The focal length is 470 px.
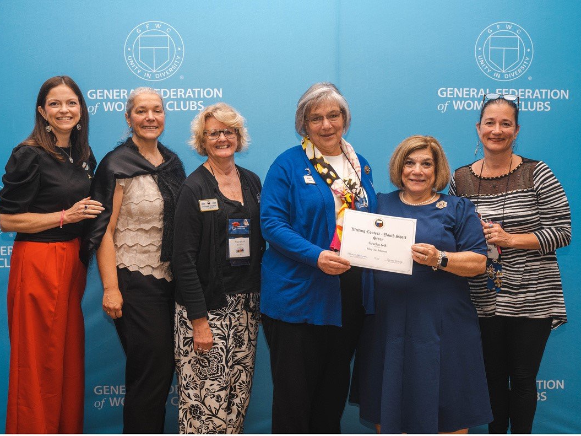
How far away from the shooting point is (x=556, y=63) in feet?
10.2

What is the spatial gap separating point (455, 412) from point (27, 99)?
3.08 m

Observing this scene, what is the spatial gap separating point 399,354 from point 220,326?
2.73 ft

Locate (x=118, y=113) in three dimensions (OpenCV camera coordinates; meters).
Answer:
(-1.13, -0.68, 3.05)

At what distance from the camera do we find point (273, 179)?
85.8 inches

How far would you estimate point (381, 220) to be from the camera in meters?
2.02

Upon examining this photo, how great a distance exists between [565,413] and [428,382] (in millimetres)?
1731

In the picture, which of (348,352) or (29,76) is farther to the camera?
(29,76)

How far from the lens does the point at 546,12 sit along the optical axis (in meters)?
3.10

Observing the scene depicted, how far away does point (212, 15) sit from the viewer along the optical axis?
9.90 feet

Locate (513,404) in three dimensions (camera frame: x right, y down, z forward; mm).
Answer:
(1119, 937, 2372)

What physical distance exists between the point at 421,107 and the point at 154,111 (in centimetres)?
172

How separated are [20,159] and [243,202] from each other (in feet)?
3.54

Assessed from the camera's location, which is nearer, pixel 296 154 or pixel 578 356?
pixel 296 154

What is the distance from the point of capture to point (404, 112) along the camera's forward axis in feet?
10.1

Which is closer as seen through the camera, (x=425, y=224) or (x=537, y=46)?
(x=425, y=224)

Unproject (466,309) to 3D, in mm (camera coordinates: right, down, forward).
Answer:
(794, 413, 2132)

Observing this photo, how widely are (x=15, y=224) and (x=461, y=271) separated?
2.09 metres

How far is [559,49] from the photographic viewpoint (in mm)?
3110

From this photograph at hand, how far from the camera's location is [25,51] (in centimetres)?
299

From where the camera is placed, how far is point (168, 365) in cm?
236
